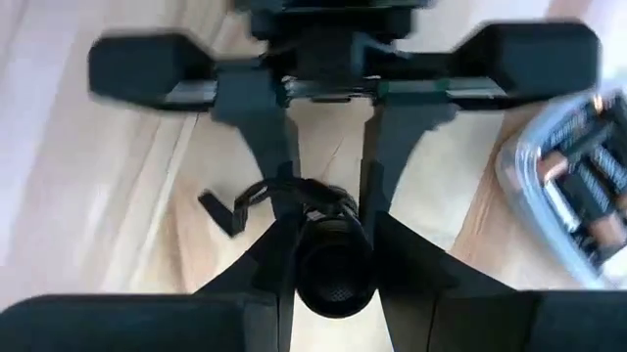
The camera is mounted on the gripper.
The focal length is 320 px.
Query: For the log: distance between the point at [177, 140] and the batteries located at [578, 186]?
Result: about 230 mm
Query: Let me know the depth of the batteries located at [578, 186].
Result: about 178 mm
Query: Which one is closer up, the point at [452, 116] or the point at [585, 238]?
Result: the point at [452, 116]
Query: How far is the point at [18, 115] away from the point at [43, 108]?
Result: about 16 mm
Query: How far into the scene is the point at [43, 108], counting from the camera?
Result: about 184 mm
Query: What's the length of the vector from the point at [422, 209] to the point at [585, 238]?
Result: about 95 mm
